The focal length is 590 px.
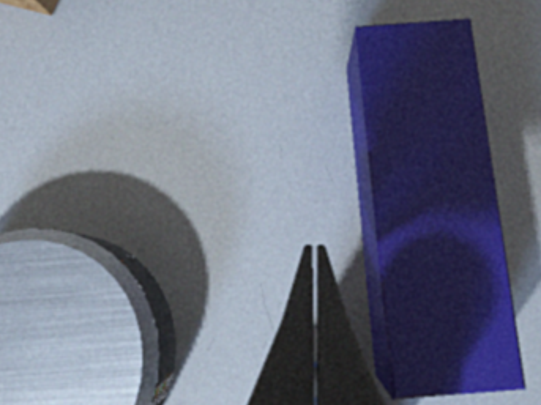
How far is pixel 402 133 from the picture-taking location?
0.18 m

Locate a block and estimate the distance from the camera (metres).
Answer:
(429, 213), 0.180 metres

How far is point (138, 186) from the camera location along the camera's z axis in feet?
0.76

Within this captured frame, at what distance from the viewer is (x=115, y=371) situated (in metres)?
0.19

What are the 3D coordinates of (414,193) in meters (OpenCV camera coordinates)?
(0.045, -0.003, 0.181)

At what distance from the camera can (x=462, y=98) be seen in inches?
7.22

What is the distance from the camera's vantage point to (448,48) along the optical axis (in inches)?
7.31

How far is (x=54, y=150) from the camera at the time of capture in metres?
0.24

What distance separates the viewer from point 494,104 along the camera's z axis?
0.23m

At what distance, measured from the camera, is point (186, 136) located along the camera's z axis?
234mm

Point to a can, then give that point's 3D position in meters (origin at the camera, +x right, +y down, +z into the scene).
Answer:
[30, 349], at (-0.074, 0.045, 0.193)

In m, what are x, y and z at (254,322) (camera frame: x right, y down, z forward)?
(-0.005, 0.044, 0.224)
